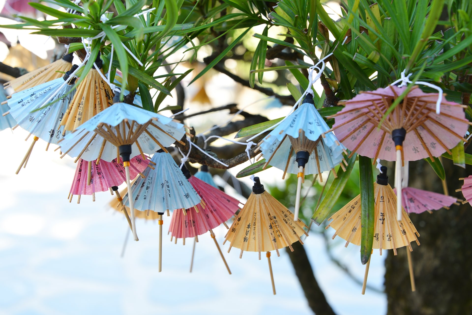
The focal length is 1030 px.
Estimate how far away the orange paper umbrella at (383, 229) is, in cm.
84.0
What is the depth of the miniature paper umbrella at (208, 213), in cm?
87.2
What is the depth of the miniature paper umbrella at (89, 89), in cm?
81.1
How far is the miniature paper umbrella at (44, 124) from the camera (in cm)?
82.3
